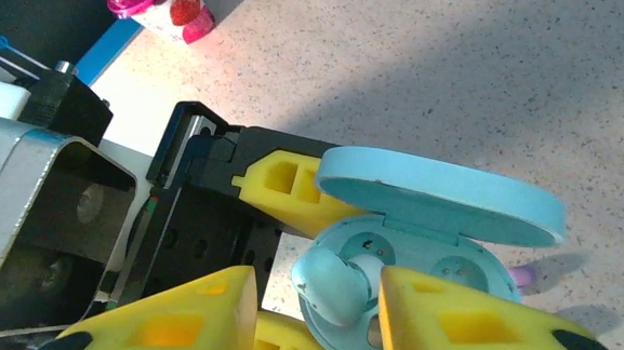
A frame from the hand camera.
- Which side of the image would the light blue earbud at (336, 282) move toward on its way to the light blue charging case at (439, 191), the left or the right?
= right
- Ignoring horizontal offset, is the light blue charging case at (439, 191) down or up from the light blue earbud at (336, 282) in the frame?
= up
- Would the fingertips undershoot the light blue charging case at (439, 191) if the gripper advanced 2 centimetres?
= nope
